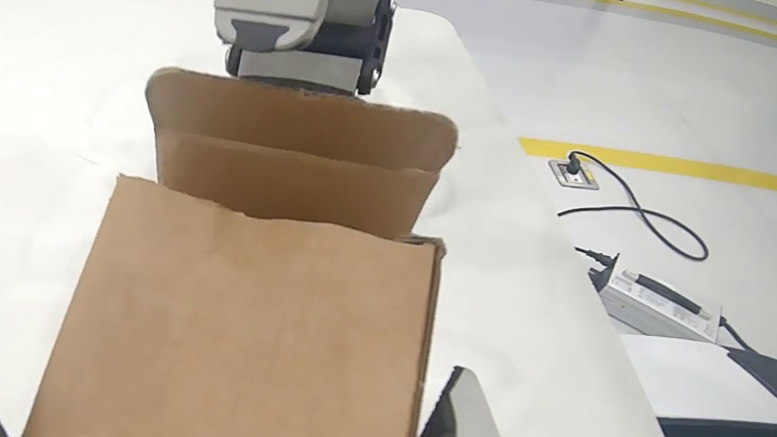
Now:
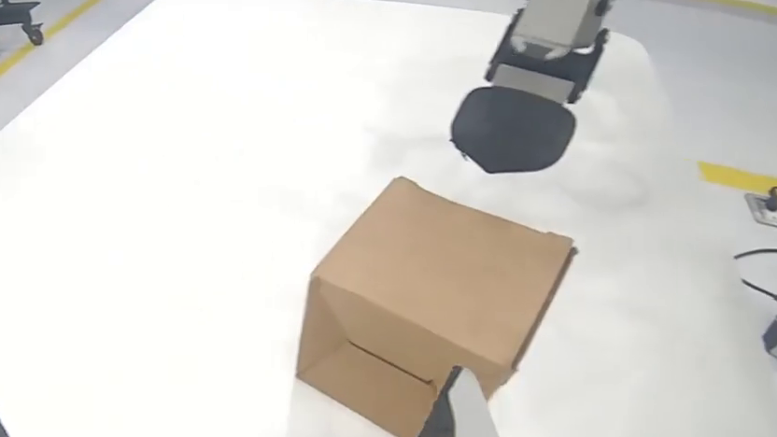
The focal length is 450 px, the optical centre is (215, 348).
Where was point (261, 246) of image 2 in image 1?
[17, 314]
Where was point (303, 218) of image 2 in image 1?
[77, 264]
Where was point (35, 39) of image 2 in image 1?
out of view
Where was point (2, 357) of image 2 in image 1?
out of view
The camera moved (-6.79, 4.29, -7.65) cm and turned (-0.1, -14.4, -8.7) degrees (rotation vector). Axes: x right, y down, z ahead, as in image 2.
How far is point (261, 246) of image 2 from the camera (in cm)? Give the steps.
In image 1: (17, 314)
Lens distortion: small
Corrected for the turn = (17, 314) rotated by (0.1, 14.4, 8.7) degrees = (147, 296)
Shift in x = 147 - 261 = -114 px
Pixels from centre = 147 - 215 = -68 px
Depth = (focal length * move right - pixels from centre * move ahead) / shift = (450 * (-6.79) - (-68) * (-7.65)) / (-114) = (-3055.5 - 520.2) / (-114) = -3575.7 / (-114) = 31.4 cm
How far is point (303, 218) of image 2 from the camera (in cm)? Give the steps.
In image 1: (77, 264)
Lens distortion: small
Corrected for the turn = (77, 264) rotated by (0.1, 14.4, 8.7) degrees = (207, 256)
Shift in x = 207 - 303 = -96 px
Pixels from centre = 207 - 215 = -8 px
Depth = (focal length * move right - pixels from centre * move ahead) / shift = (450 * (-6.79) - (-8) * (-7.65)) / (-96) = (-3055.5 - 61.2) / (-96) = -3116.7 / (-96) = 32.5 cm
